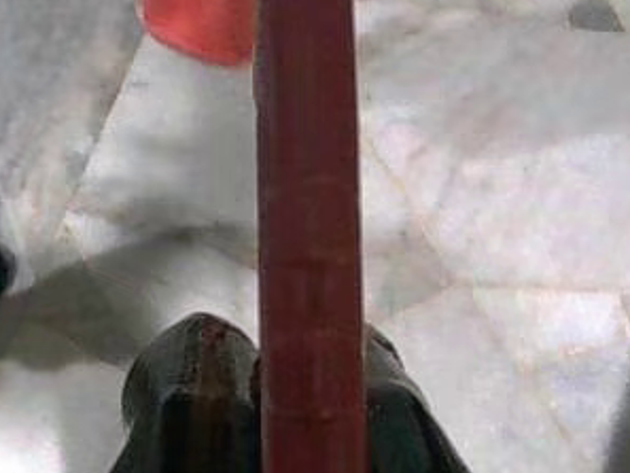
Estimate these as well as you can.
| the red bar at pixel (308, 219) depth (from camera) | 0.06 m |
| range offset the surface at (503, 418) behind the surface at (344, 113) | 0.69 m |
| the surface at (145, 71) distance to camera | 0.83 m |
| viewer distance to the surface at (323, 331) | 0.06 m |
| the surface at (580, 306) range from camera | 0.78 m |
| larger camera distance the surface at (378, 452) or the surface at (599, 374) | the surface at (599, 374) |
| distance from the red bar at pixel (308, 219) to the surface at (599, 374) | 0.75 m |
